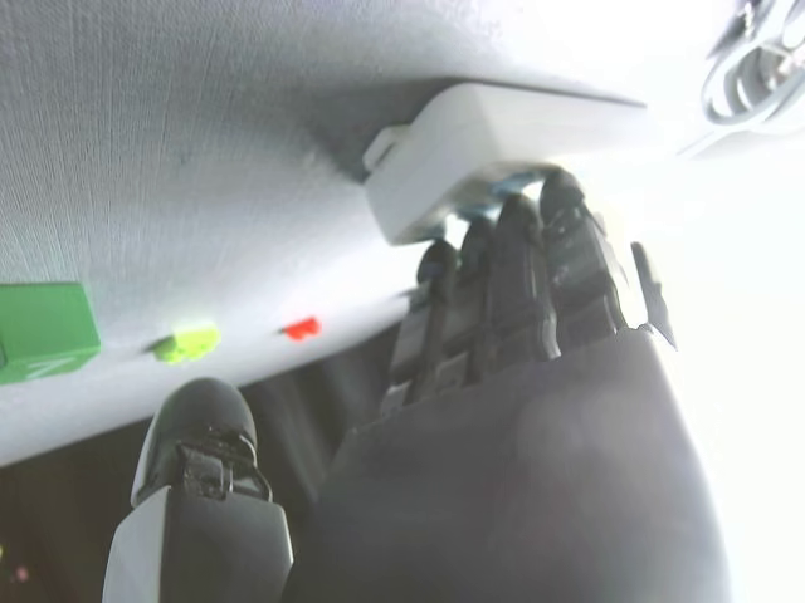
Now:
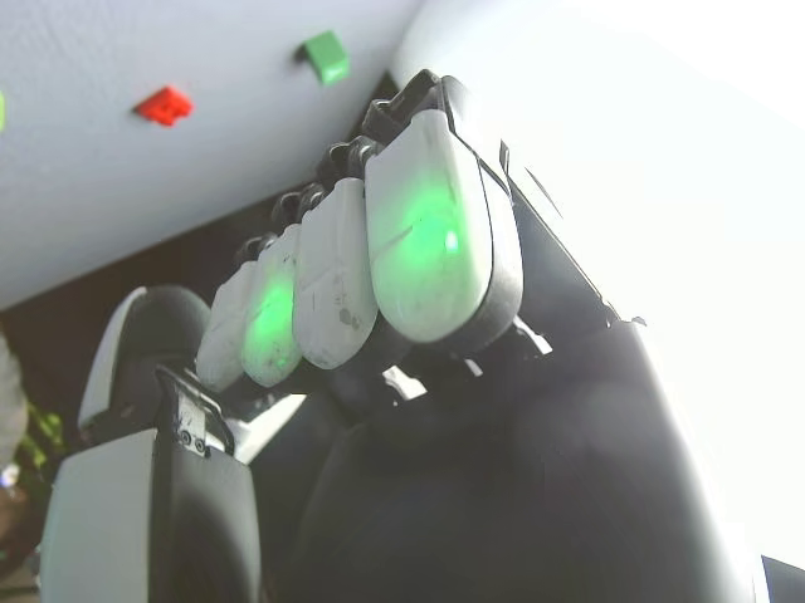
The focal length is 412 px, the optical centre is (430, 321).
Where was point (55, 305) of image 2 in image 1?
[79, 455]
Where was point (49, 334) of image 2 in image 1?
[62, 485]
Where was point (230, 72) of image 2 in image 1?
[357, 305]
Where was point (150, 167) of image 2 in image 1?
[251, 356]
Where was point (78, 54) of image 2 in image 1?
[284, 308]
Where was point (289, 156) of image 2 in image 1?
[344, 339]
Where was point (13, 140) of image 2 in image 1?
hidden
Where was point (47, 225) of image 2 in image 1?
[139, 396]
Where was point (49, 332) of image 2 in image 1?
[63, 483]
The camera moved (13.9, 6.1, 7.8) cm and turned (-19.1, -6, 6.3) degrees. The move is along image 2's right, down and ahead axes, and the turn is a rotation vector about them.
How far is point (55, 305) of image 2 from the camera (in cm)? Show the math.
Same point in image 1: (79, 455)
Lens distortion: small
With the camera's turn undone = (79, 455) rotated by (19.1, 6, -6.3) degrees = (172, 339)
Shift in x = 172 − 55 = 117 px
Pixels from centre = 172 − 430 = -258 px
Depth = (focal length × move right − pixels from centre × move ahead) / shift = (412 × 13.9 − (-258) × 7.8) / 117 = (5726.8 − (-2012.4)) / 117 = 7739.2 / 117 = 66.1 cm
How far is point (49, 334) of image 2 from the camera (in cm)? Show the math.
Same point in image 1: (62, 485)
Lens distortion: small
With the camera's turn undone = (62, 485) rotated by (19.1, 6, -6.3) degrees = (167, 364)
Shift in x = 167 − 49 = 118 px
Pixels from centre = 167 − 430 = -263 px
Depth = (focal length × move right − pixels from centre × move ahead) / shift = (412 × 13.9 − (-263) × 7.8) / 118 = (5726.8 − (-2051.4)) / 118 = 7778.2 / 118 = 65.9 cm
